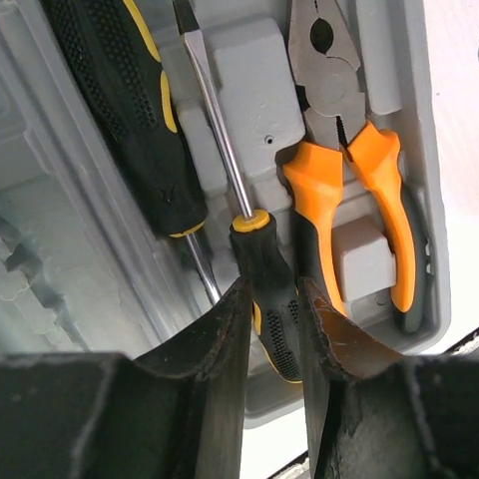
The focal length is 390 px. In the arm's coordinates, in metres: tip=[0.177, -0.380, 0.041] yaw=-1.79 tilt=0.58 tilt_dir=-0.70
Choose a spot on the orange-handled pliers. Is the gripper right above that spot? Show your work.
Orange-handled pliers: at (323, 55)
Spot straight below the gripper: (270, 284)
Gap right in the image ≈ 0.022 m
Gap up in the image ≈ 0.083 m
Image right, in the arm's axes = (cos(yaw), sin(yaw)) = (cos(-1.79), sin(-1.79)) = (-0.217, -0.976)
Image up, in the arm's axes = (-sin(yaw), cos(yaw)) = (0.976, -0.217)
Move = gap right · image right + gap up · image up = 0.022 · (-0.217, -0.976) + 0.083 · (0.976, -0.217) = (0.076, -0.039) m
Target = tip + move = (0.177, -0.380) + (0.076, -0.039) = (0.253, -0.419) m
Distance to move = √(0.076² + (-0.039)²) = 0.085 m
Lined up (within 0.02 m)? 0.085 ≥ 0.02, so no
